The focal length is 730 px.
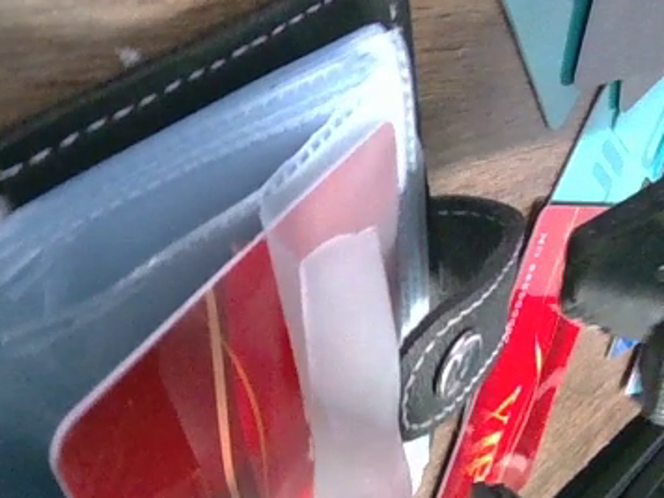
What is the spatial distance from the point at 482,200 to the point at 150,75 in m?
0.063

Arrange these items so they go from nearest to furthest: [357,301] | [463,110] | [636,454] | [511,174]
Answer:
1. [357,301]
2. [463,110]
3. [511,174]
4. [636,454]

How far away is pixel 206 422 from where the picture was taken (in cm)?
7.5

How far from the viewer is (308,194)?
8.2cm

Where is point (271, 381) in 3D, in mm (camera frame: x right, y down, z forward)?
(-7, 15, 82)

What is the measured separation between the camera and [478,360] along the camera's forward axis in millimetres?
111

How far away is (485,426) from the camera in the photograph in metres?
0.181

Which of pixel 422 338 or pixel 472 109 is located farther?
pixel 472 109

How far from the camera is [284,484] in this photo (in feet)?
0.290

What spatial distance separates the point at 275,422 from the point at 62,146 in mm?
38

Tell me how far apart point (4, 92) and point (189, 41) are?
2.1 cm

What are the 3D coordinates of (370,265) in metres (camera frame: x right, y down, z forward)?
(0.005, 0.002, 0.089)

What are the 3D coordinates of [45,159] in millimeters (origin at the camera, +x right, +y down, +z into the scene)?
(-27, -8, 69)

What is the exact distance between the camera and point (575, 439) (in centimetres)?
25.9

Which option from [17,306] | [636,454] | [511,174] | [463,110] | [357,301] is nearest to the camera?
[17,306]

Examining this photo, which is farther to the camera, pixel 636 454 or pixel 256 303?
pixel 636 454

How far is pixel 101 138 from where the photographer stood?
7.2cm

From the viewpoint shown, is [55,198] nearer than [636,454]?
Yes

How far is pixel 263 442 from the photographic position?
3.27 inches

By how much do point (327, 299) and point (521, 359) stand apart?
0.359 feet

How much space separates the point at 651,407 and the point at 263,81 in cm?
6.2

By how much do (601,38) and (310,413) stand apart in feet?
0.340

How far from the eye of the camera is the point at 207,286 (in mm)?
73
